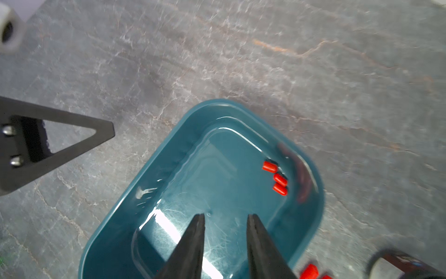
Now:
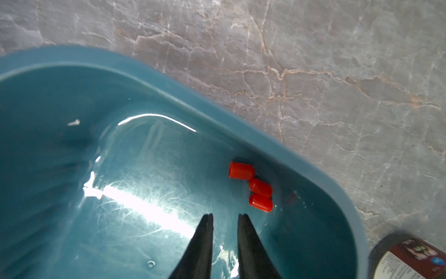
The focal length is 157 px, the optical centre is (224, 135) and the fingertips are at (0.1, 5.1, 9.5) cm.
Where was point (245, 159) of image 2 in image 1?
[273, 161]
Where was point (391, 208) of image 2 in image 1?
[385, 225]
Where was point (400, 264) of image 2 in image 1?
[388, 264]
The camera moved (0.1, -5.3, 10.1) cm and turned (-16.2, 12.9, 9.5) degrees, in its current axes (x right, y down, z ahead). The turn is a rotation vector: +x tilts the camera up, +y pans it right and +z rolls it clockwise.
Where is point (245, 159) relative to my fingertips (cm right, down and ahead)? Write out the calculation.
Same point in image 1: (273, 161)
Lens distortion: small
With the camera's turn undone = (273, 161) rotated by (16.2, -12.9, -9.5) degrees = (236, 111)
Parallax in y = 111 - 159 = -48 px
Pixels from centre = 111 - 135 = -24 px
Depth = (focal length * move down - pixels from centre * move ahead) / parallax = (157 * (-5.3) - (-24) * 10.1) / (-48) = (-832.1 - (-242.4)) / (-48) = -589.7 / (-48) = 12.3 cm
Right of the camera ≈ 1.7 cm
Down from the camera ≈ 1.7 cm
From the fingertips = (right, down, depth) - fingertips = (1.7, 1.7, 12.3) - (0.1, 5.1, 9.5) = (1.6, -3.4, 2.8) cm
Between the fingers? no
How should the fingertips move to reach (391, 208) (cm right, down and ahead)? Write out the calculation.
Same point in image 1: (385, 225)
Lens distortion: small
With the camera's turn undone = (385, 225) rotated by (16.2, -12.9, -9.5) degrees = (322, 146)
Parallax in x = 322 - 391 = -69 px
Pixels from centre = 322 - 224 = 98 px
Depth = (focal length * move right - pixels from centre * move ahead) / parallax = (157 * 0.1 - 98 * 10.1) / (-69) = (15.7 - 989.8) / (-69) = -974.1 / (-69) = 14.1 cm
Right of the camera ≈ 15.1 cm
Down from the camera ≈ 6.2 cm
From the fingertips = (right, down, depth) - fingertips = (15.1, 6.2, 14.1) - (0.1, 5.1, 9.5) = (15.0, 1.1, 4.6) cm
Between the fingers? no
